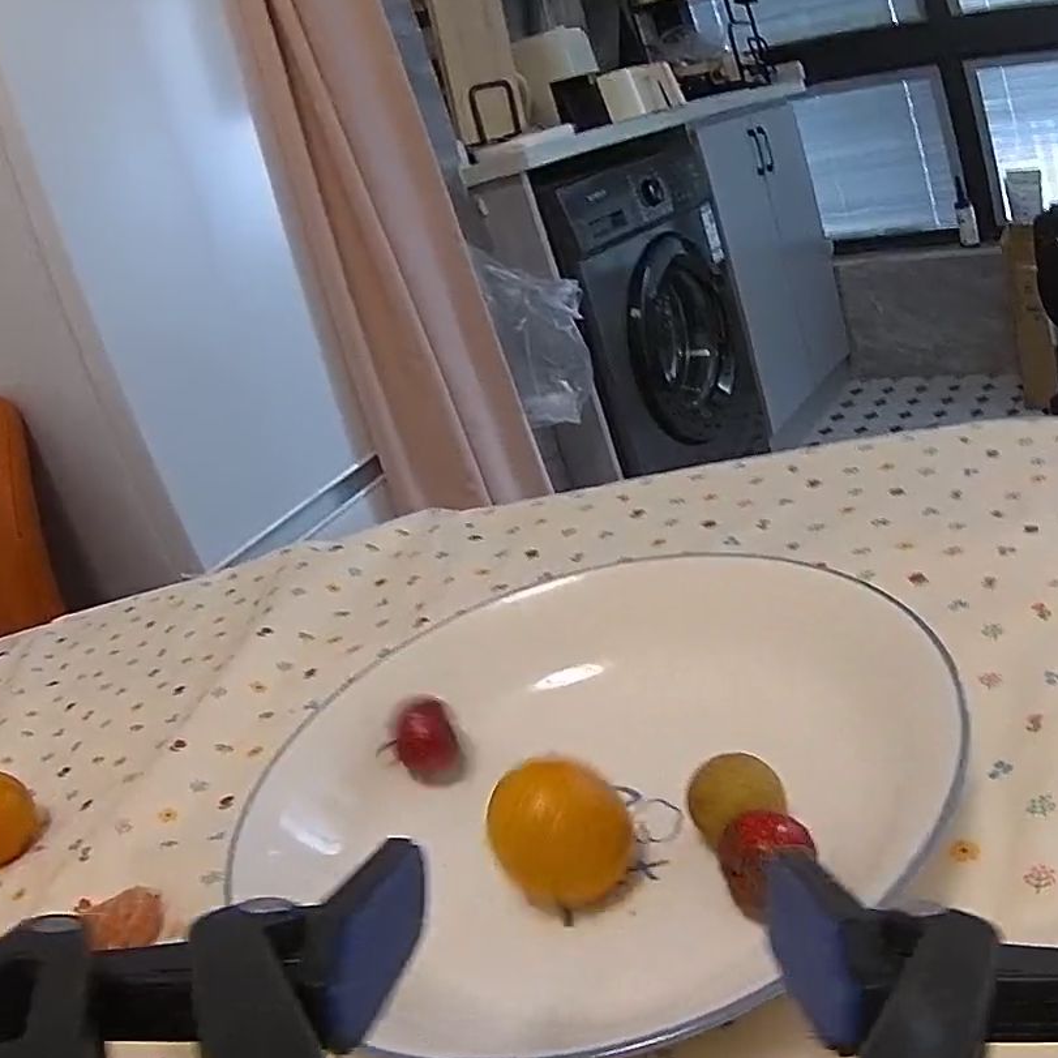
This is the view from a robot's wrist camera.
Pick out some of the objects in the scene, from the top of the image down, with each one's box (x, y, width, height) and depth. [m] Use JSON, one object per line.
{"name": "black washing machine", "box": [536, 132, 232, 343], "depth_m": 1.754}
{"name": "red fruit", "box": [390, 697, 73, 86], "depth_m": 0.302}
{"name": "green fruit", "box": [686, 753, 102, 92], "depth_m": 0.246}
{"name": "orange fruit", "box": [487, 757, 147, 154], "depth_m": 0.245}
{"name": "red fruit", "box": [719, 810, 98, 112], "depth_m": 0.225}

